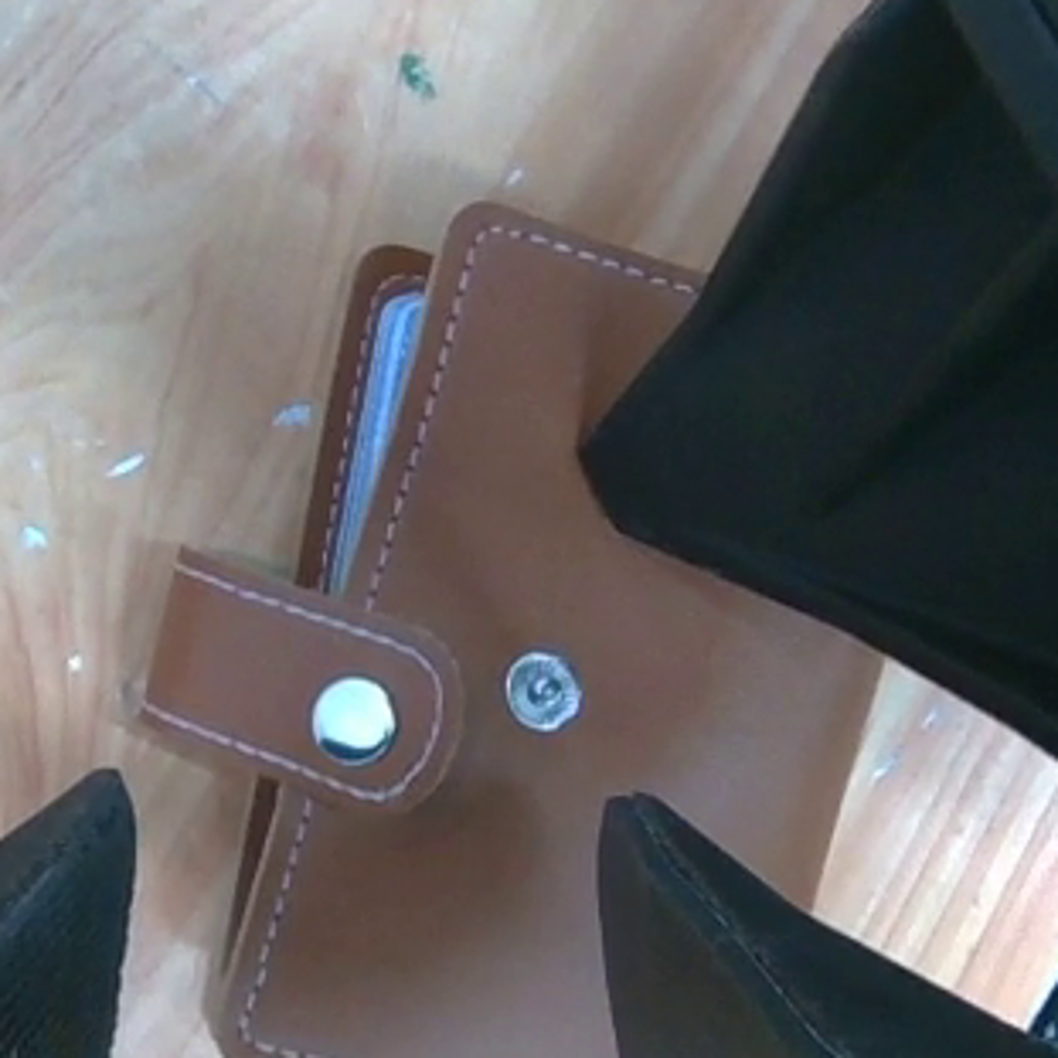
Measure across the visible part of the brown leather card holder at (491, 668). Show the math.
True span: about 8.6 cm
Opposite edges: (171, 576), (846, 779)
Span in pixels = sqrt((846 - 171)^2 + (779 - 576)^2) = 705 px
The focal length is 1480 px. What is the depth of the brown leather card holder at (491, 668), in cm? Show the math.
Depth = focal length * true span / span in pixels = 1480 * 8.6 / 705 = 18.1 cm
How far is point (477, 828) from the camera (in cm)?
17.1
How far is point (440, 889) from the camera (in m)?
0.17
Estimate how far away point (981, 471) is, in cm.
12.5
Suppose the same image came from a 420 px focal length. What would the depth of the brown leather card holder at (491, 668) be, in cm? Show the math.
Depth = focal length * true span / span in pixels = 420 * 8.6 / 705 = 5.1 cm
